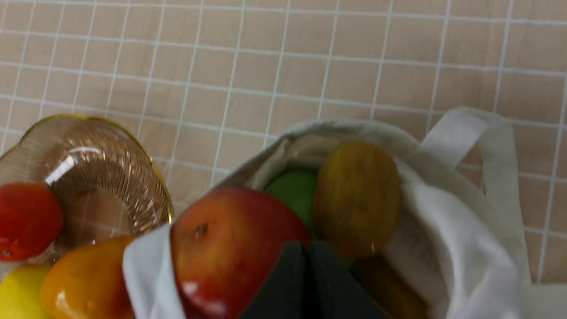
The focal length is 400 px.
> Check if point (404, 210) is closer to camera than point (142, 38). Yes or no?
Yes.
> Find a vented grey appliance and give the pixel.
I can't answer that: there isn't a vented grey appliance in the photo.
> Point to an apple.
(234, 247)
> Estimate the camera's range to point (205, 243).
18cm from the camera.
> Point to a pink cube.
The camera can't see the pink cube from here.
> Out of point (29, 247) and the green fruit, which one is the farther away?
It's point (29, 247).
